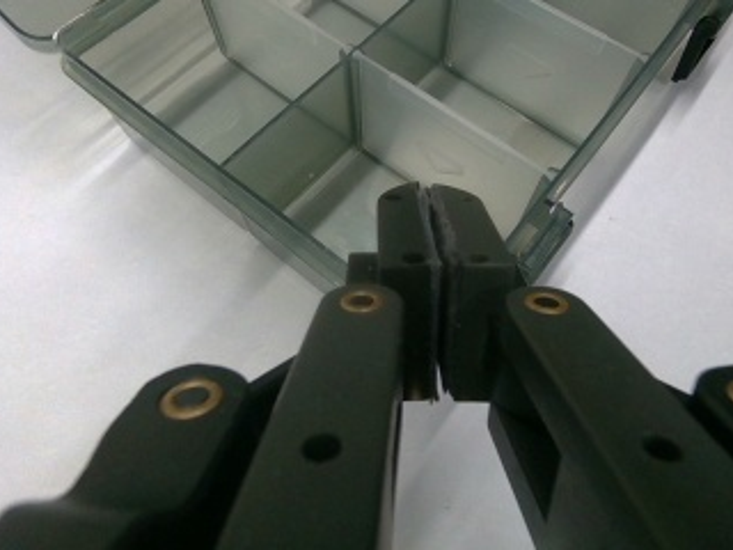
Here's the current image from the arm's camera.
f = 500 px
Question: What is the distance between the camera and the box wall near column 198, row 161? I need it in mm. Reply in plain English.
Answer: The z-distance from the camera to the box wall near column 198, row 161 is 123 mm.

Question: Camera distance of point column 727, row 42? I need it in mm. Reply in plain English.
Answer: From where the picture was taken, point column 727, row 42 is about 186 mm away.

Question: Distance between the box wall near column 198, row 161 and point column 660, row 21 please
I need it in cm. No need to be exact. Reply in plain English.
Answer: A straight line from the box wall near column 198, row 161 to point column 660, row 21 would be 16 cm long.

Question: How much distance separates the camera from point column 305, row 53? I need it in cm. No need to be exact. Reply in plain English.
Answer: The distance between the lens and point column 305, row 53 is 15 cm.

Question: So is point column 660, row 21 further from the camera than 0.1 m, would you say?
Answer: yep

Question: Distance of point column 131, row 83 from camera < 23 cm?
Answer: yep

